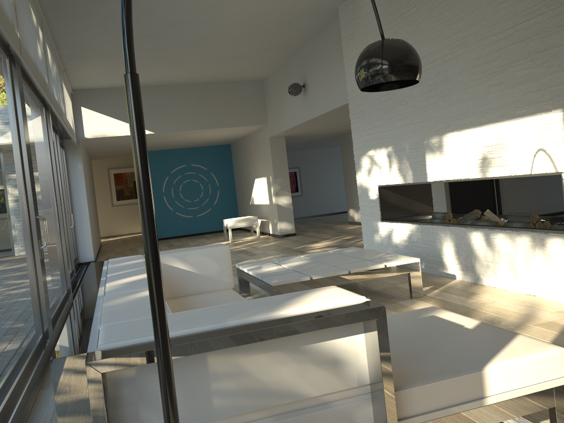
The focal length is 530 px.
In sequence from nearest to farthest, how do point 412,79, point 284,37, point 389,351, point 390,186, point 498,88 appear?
point 389,351 < point 412,79 < point 498,88 < point 390,186 < point 284,37

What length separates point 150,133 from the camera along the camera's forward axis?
9.61m

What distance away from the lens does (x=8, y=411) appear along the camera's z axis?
2445 millimetres

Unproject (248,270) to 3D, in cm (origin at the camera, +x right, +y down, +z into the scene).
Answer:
(-29, 51, 459)

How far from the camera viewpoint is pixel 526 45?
3.66 metres

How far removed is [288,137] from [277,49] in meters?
2.92

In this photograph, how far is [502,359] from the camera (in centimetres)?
171

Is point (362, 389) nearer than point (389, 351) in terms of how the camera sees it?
No

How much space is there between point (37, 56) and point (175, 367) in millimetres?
4274

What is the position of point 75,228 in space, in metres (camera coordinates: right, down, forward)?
(-3.59, 0.30, 9.22)

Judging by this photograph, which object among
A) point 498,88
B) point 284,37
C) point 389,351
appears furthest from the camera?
point 284,37

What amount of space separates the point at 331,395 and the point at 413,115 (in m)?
4.01

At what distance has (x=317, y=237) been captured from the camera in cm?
959

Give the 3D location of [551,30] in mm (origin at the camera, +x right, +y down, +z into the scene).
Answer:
(1742, -1169, 3451)

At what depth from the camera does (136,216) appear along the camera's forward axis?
16544 millimetres

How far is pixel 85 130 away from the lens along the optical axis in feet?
30.3

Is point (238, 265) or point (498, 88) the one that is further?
point (238, 265)

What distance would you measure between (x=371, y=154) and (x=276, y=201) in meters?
4.46

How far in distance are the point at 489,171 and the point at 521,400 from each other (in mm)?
2777

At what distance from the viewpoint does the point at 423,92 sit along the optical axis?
4.90 metres

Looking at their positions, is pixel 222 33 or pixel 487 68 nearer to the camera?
pixel 487 68

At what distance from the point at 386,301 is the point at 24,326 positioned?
2.59 m

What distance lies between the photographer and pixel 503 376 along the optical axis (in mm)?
1682
